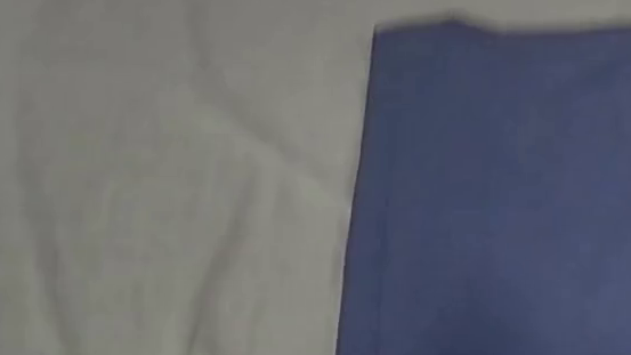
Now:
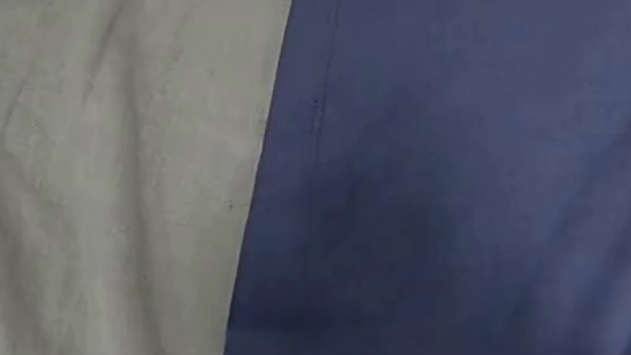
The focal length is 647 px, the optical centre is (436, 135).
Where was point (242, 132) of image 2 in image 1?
out of view
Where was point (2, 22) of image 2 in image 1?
[101, 326]
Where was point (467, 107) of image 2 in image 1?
out of view
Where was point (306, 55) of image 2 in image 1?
[358, 347]
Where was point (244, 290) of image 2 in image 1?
out of view
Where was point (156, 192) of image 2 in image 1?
out of view
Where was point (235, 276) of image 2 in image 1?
out of view
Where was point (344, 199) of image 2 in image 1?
out of view
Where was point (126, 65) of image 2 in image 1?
out of view
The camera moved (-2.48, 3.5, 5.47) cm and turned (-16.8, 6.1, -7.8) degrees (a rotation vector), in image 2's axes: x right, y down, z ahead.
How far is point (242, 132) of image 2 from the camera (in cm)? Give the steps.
In image 1: out of view, so can't triangulate
Depth by eye ≈ 22.5 cm
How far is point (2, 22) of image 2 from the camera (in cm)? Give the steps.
In image 1: (101, 326)
Lens distortion: too large to triangulate
Depth by eye ≈ 23.9 cm
